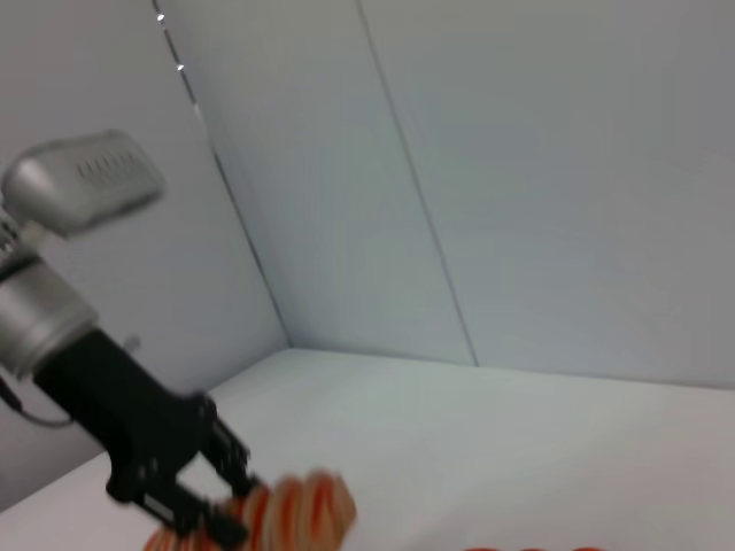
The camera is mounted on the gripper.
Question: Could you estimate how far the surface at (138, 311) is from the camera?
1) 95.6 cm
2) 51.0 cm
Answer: 1

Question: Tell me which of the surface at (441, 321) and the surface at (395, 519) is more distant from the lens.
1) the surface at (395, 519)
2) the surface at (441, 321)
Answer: 2

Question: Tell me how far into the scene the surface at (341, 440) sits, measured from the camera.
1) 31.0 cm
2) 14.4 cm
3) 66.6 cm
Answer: 3

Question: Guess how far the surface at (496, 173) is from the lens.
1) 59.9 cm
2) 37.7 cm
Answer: 1

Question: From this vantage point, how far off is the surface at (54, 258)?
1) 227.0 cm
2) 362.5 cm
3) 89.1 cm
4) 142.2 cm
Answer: 3

